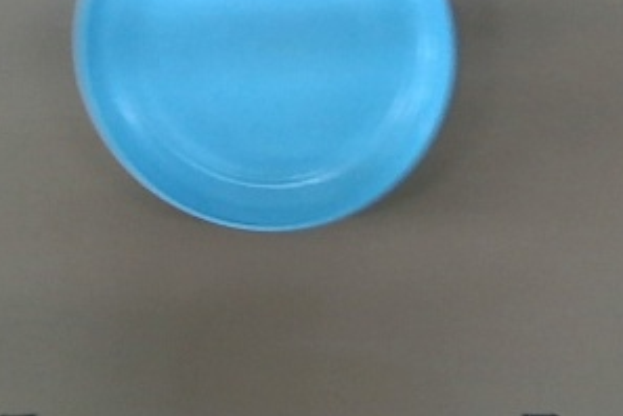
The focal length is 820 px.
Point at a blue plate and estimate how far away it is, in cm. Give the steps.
Location: (265, 22)
Edges: (74, 47), (454, 47)
Apparent size = 454 − 74 = 380 px
True size ≈ 19.7 cm
Distance = focal length × true size ÷ apparent size = 820 × 19.7 ÷ 380 = 42.5 cm
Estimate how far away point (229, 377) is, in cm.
50.9
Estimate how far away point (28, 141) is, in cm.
46.5
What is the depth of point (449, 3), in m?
0.443
